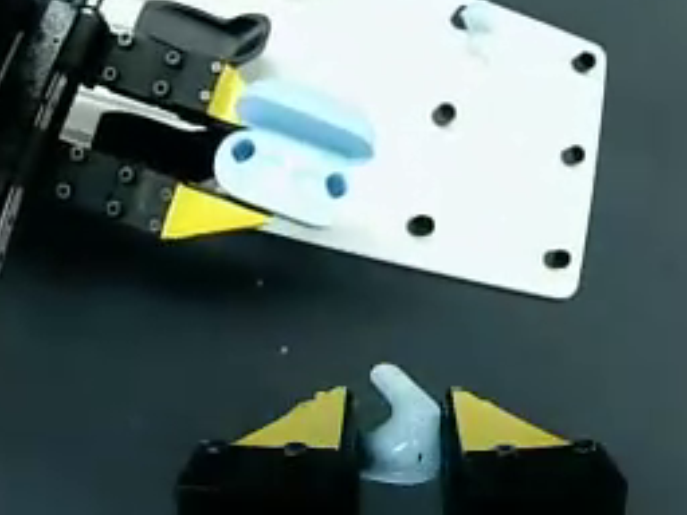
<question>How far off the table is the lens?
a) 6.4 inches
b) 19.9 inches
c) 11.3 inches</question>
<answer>c)</answer>
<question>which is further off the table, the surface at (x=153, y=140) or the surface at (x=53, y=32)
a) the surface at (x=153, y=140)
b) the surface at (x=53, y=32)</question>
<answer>b)</answer>
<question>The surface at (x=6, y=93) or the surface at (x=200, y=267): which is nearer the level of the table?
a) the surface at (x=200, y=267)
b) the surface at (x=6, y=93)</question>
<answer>a)</answer>
